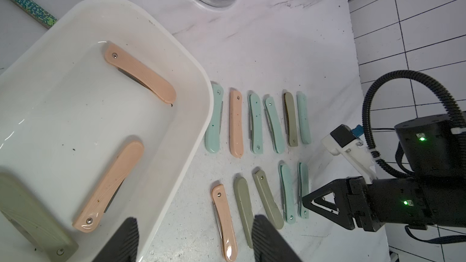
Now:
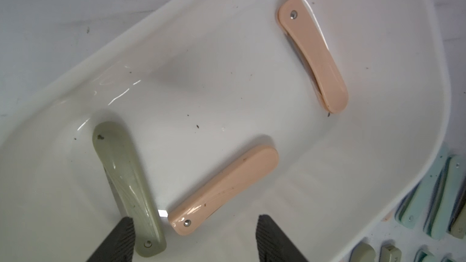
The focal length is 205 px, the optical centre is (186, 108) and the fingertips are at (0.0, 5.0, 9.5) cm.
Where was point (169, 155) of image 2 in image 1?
[57, 179]
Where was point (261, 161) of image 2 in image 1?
[129, 153]
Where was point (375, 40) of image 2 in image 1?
[166, 55]
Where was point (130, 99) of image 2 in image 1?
[8, 150]
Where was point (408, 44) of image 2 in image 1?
[176, 53]
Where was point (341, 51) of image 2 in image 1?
[157, 66]
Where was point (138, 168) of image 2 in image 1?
[32, 197]
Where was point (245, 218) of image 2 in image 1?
[136, 197]
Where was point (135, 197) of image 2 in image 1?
[36, 220]
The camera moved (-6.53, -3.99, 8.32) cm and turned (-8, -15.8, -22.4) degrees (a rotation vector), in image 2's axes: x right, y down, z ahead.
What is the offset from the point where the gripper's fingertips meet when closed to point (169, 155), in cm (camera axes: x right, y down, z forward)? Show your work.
Same point in image 1: (57, 179)
Lens distortion: small
Without the rotation = (57, 179) rotated by (8, 15.8, 22.4) degrees = (117, 106)
Shift in x = 117 − 169 = -52 px
Pixels from centre = 117 − 186 = -69 px
Depth = (focal length × move right − pixels from centre × move ahead) / shift = (205 × (-6.53) − (-69) × 8.32) / (-52) = (-1338.65 − (-574.08)) / (-52) = -764.57 / (-52) = 14.7 cm
Right of the camera ≈ -1.2 cm
Down from the camera ≈ 3.2 cm
From the fingertips = (right, down, depth) − fingertips = (-1.2, 3.2, 14.7) − (0.0, 5.0, 9.5) = (-1.2, -1.8, 5.2) cm
Between the fingers? no
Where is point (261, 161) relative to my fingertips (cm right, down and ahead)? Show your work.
Same point in image 1: (129, 153)
Lens distortion: small
Without the rotation = (129, 153) rotated by (8, 15.8, 22.4) degrees = (179, 110)
Shift in x = 179 − 261 = -82 px
Pixels from centre = 179 − 186 = -7 px
Depth = (focal length × move right − pixels from centre × move ahead) / shift = (205 × (-6.53) − (-7) × 8.32) / (-82) = (-1338.65 − (-58.24)) / (-82) = -1280.41 / (-82) = 15.6 cm
Right of the camera ≈ 5.7 cm
Down from the camera ≈ 3.8 cm
From the fingertips = (right, down, depth) − fingertips = (5.7, 3.8, 15.6) − (0.0, 5.0, 9.5) = (5.7, -1.2, 6.1) cm
Between the fingers? no
